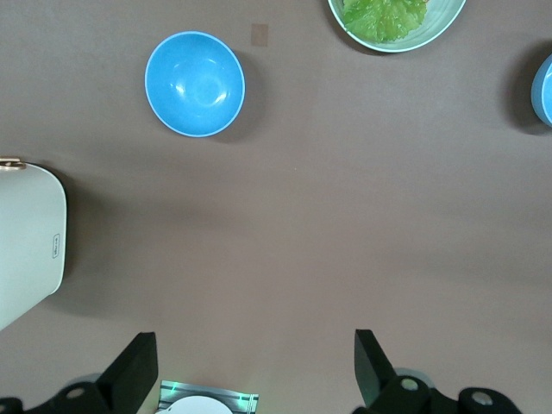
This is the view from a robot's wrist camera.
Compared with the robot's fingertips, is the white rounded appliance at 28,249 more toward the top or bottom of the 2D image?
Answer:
Top
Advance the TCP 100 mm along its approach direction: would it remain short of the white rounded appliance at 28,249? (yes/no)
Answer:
Yes
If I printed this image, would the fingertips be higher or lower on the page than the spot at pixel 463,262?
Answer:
Lower
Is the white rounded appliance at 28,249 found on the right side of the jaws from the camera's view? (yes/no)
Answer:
No
